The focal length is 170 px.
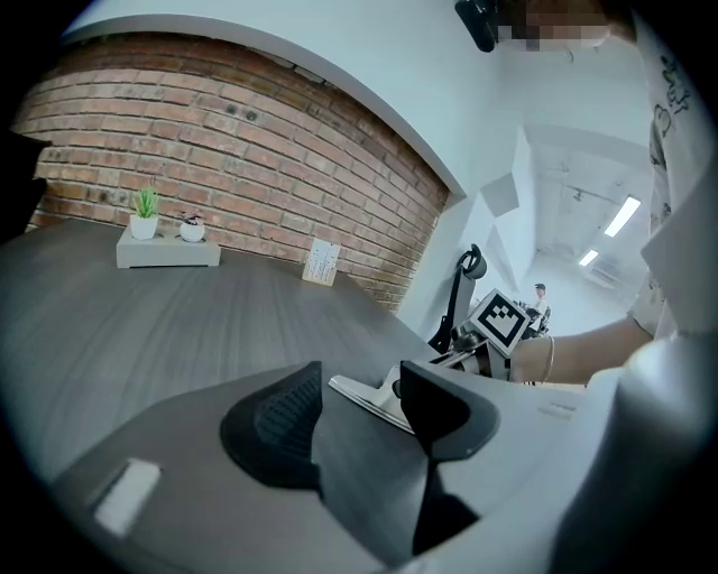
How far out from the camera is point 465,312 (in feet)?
3.19

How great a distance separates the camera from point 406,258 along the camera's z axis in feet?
3.20

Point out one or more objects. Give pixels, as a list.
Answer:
- curved-looking red brick wall (226,123)

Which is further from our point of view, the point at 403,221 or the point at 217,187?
the point at 403,221

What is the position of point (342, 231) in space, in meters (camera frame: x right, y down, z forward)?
(-0.080, -0.221, 0.695)

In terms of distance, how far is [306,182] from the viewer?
21.08 inches

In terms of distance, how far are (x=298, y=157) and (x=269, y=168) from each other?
10.7 cm

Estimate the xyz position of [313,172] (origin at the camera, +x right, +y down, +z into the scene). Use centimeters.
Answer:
(-17.2, -39.9, 53.0)

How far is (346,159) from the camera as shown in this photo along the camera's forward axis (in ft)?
1.86

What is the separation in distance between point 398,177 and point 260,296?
76.4 centimetres

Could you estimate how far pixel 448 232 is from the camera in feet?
3.05

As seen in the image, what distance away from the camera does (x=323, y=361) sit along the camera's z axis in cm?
24.0

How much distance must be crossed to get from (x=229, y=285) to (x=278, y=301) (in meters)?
0.11

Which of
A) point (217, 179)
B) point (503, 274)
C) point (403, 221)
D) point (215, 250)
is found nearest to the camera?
point (215, 250)

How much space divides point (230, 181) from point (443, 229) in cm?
106.6

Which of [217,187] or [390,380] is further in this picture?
[217,187]

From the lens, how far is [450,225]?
92.1cm

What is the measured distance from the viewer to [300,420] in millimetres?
66
